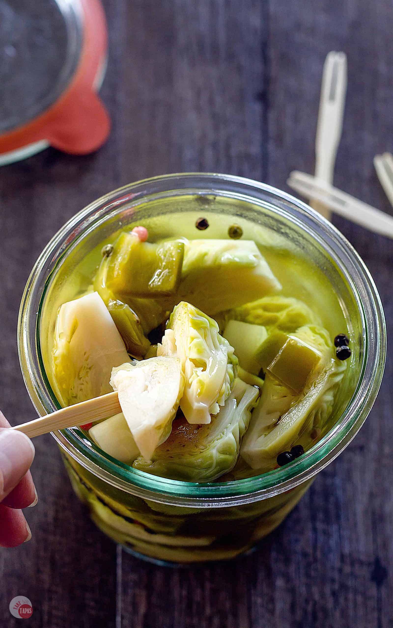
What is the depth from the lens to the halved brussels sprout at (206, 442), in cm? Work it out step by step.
Edges: (165, 477), (257, 387)
True span across the line of sight ≈ 3.8 cm
Span in pixels = sqrt((257 - 165)^2 + (477 - 387)^2) = 129 px
Focal length ≈ 1280 px
Distance from the camera = focal length * true span / span in pixels = 1280 * 3.8 / 129 = 37.7 cm
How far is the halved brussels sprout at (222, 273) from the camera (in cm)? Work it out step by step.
Edges: (177, 288), (281, 288)
True span across the line of sight ≈ 3.2 cm
Span in pixels = 281 - 177 = 104 px
Distance from the camera = focal length * true span / span in pixels = 1280 * 3.2 / 104 = 39.4 cm
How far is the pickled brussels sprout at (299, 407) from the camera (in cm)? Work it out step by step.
Edges: (313, 325), (263, 468)
True span across the line of sight ≈ 4.6 cm
Span in pixels = sqrt((313 - 263)^2 + (468 - 325)^2) = 151 px
Distance from the camera = focal length * true span / span in pixels = 1280 * 4.6 / 151 = 39.0 cm
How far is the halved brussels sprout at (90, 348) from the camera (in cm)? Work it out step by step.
Edges: (65, 303), (101, 395)
True span across the line of sight ≈ 3.0 cm
Span in pixels = sqrt((101 - 65)^2 + (395 - 303)^2) = 99 px
Distance from the camera = focal length * true span / span in pixels = 1280 * 3.0 / 99 = 38.8 cm
